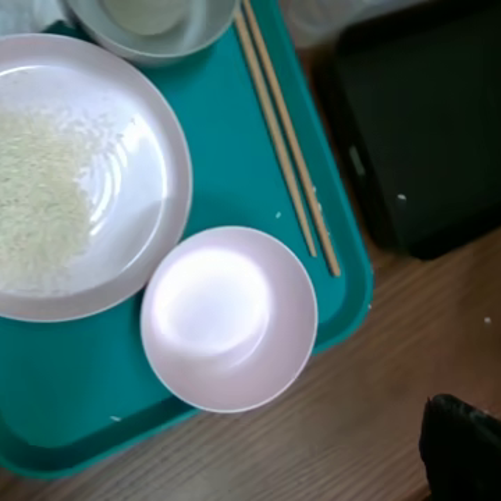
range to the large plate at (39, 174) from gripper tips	9.8 in
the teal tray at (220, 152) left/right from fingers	right by 0.4 in
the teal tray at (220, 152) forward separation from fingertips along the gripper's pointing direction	10.6 in
